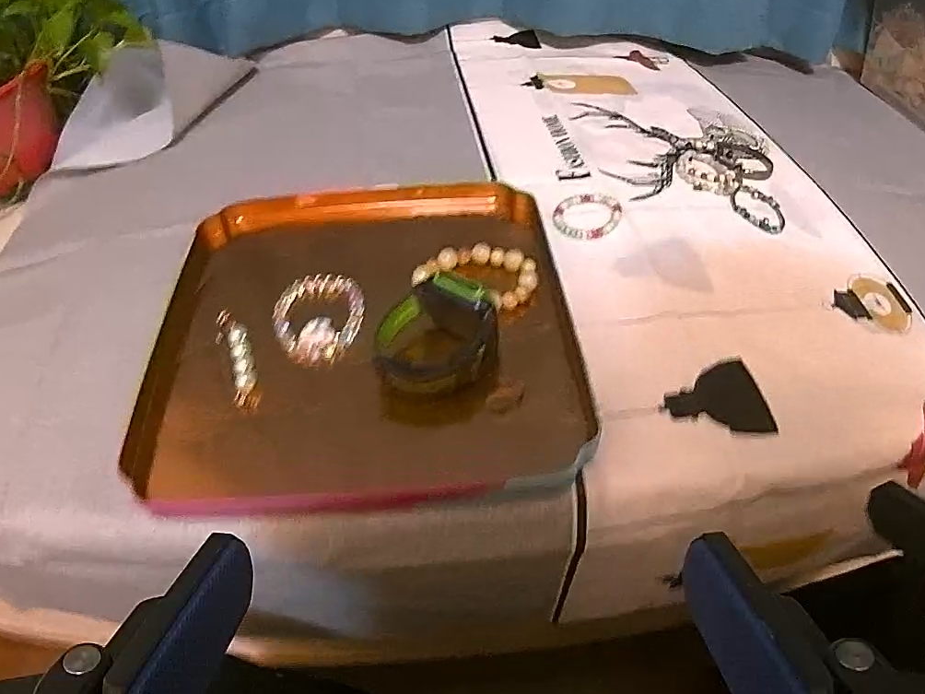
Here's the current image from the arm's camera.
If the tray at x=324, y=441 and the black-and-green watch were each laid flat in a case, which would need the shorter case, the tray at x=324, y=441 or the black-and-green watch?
the black-and-green watch
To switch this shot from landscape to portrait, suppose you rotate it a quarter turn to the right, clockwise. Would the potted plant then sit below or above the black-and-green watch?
above
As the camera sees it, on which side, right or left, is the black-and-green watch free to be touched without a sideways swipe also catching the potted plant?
right
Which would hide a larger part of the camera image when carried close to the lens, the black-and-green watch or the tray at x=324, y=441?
the tray
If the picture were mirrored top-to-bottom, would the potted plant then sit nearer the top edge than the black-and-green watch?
no
